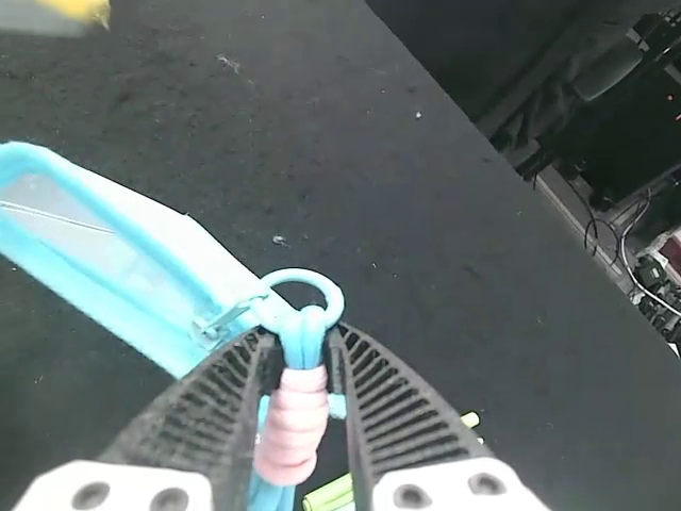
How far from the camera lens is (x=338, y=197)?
0.390 m

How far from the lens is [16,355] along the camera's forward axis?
277mm

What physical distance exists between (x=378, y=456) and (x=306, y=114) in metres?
0.367

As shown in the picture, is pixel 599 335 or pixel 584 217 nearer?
pixel 599 335

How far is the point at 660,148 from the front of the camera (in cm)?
114.7

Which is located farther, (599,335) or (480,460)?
(599,335)

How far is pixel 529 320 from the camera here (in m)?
0.396

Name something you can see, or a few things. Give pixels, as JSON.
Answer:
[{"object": "blue ring", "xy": [303, 273]}, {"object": "blue cord", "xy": [303, 341]}, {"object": "pink band", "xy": [289, 421]}]

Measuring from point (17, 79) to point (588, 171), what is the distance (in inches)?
50.04

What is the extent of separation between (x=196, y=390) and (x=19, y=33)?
39.1 centimetres

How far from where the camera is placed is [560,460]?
13.89 inches

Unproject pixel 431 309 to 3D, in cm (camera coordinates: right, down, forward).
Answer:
(7.5, 4.7, 37.3)

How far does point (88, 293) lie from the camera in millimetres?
166

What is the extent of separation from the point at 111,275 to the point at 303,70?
12.66 inches

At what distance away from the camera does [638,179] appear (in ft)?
3.862

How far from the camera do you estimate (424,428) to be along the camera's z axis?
0.088 meters

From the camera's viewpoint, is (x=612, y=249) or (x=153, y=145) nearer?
(x=153, y=145)

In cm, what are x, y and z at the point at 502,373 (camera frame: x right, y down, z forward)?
(12.8, 9.5, 36.9)
